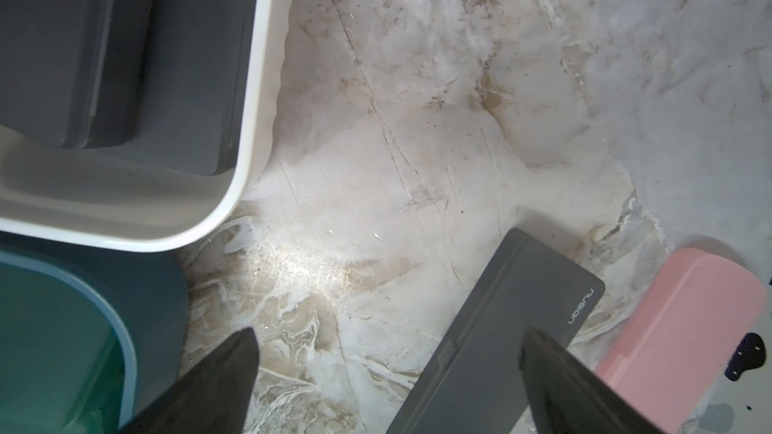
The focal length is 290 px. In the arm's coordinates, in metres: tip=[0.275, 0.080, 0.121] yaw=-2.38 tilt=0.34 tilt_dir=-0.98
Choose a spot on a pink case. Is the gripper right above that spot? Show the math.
Pink case: at (698, 310)
Where the gripper would land: (383, 236)
Gap right in the image: about 0.237 m
Gap up in the image: about -0.052 m
Image right, in the arm's axes = (cos(yaw), sin(yaw)) = (cos(-2.38), sin(-2.38)) = (-0.724, -0.690)
Image up, in the arm's axes = (-sin(yaw), cos(yaw)) = (0.690, -0.724)
Move = gap right * image right + gap up * image up = 0.237 * (-0.724, -0.690) + (-0.052) * (0.690, -0.724) = (-0.207, -0.126) m
Target = tip + move = (0.275, 0.080) + (-0.207, -0.126) = (0.068, -0.046) m
Length of the move = sqrt((-0.207)^2 + (-0.126)^2) = 0.242 m
Lined up (within 0.02 m)? 0.242 >= 0.02, so no
